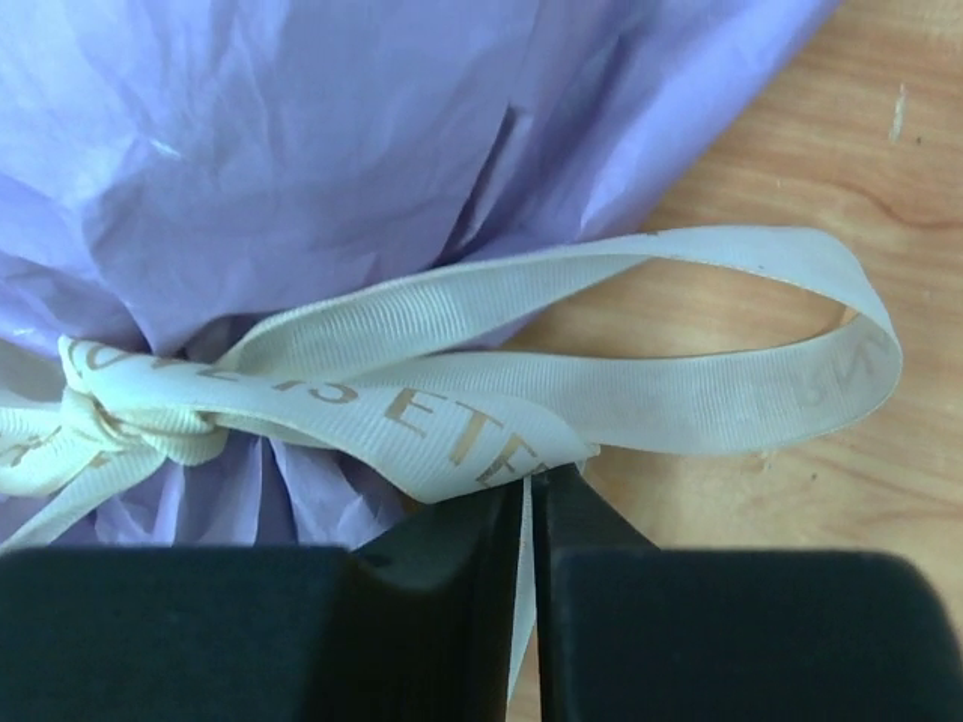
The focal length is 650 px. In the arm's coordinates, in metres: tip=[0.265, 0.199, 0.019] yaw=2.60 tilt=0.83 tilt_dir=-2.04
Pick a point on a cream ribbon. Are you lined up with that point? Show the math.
Cream ribbon: pixel (382, 402)
Spot straight below the gripper: (532, 440)
Offset right in the image: about -0.018 m
Offset up in the image: about 0.014 m
Image right, in the arm's axes = (cos(yaw), sin(yaw)) = (cos(2.60), sin(2.60)) = (-0.857, 0.516)
Image up, in the arm's axes = (-sin(yaw), cos(yaw)) = (-0.516, -0.857)
Move = offset right * image right + offset up * image up = -0.018 * (-0.857, 0.516) + 0.014 * (-0.516, -0.857) = (0.008, -0.021) m
New position = tip + move = (0.265, 0.199) + (0.008, -0.021) = (0.273, 0.178) m
Length of the move = sqrt(0.008^2 + (-0.021)^2) = 0.022 m
Lined up (within 0.02 m)? 0.022 >= 0.02, so no
